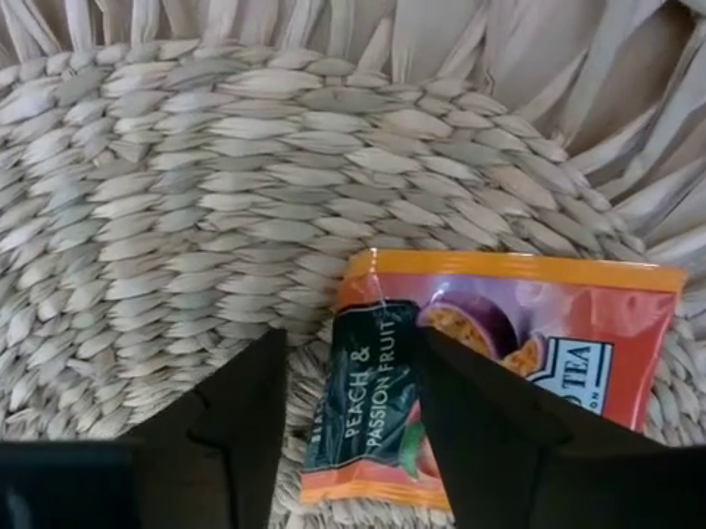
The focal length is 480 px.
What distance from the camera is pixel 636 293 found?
10.5 cm

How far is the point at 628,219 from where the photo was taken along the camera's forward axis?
0.103 metres

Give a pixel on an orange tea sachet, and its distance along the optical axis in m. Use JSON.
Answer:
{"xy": [589, 316], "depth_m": 0.104}

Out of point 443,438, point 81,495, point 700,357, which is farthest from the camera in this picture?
point 700,357

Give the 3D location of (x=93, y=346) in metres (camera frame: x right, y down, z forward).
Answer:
(-0.061, 0.019, 0.106)

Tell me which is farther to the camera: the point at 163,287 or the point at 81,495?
the point at 163,287

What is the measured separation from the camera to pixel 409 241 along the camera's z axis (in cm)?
10.2

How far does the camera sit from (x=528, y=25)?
9.1cm

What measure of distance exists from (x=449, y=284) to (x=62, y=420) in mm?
100

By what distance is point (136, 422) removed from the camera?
11.4 centimetres

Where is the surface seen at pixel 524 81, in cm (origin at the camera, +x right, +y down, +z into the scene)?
(3.2, -3.5, 9.4)

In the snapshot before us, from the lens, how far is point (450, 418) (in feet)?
0.285

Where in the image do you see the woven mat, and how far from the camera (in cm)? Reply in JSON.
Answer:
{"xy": [133, 221], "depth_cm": 9.7}

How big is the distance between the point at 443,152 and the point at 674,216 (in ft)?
0.167

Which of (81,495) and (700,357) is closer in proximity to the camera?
(81,495)

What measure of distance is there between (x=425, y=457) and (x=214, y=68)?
0.093 meters

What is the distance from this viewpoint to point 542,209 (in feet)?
0.330

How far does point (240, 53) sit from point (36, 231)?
5.8 centimetres

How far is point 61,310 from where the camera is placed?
103 mm
